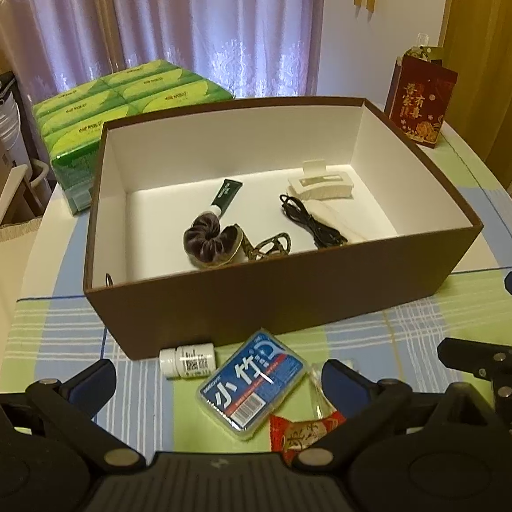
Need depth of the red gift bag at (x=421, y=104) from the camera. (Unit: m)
It's 0.434 metres away.
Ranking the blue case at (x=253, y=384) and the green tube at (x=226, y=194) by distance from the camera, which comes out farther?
I think the green tube.
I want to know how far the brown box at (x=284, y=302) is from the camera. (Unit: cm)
It's roughly 25.7 centimetres from the lens.
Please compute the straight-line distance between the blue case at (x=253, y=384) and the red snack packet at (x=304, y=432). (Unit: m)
Somewhere around 0.056 metres.
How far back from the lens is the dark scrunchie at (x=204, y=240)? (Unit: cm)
The dark scrunchie at (x=204, y=240) sits about 33.4 centimetres away.
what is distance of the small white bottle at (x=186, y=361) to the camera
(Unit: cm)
27.0 centimetres or so.
